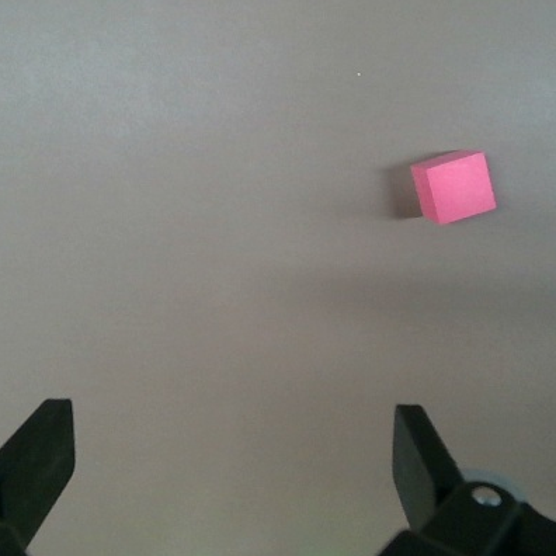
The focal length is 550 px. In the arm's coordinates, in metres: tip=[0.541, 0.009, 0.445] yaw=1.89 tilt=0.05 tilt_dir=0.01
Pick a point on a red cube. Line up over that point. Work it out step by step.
Red cube: at (452, 187)
Where the gripper would land: (265, 231)
Offset right in the picture ~ 0.189 m
Offset up in the picture ~ 0.050 m
Picture right, in the arm's axes = (cos(yaw), sin(yaw)) = (cos(1.89), sin(1.89)) = (-0.314, 0.949)
Picture up, in the arm's axes = (-sin(yaw), cos(yaw)) = (-0.949, -0.314)
Move = offset right * picture right + offset up * picture up = 0.189 * (-0.314, 0.949) + 0.050 * (-0.949, -0.314) = (-0.107, 0.164) m
Goal = tip + move = (0.541, 0.009) + (-0.107, 0.164) = (0.434, 0.173) m
Length of the move = sqrt((-0.107)**2 + 0.164**2) = 0.196 m
Lined up to begin with (within 0.02 m)? 0.196 >= 0.02, so no
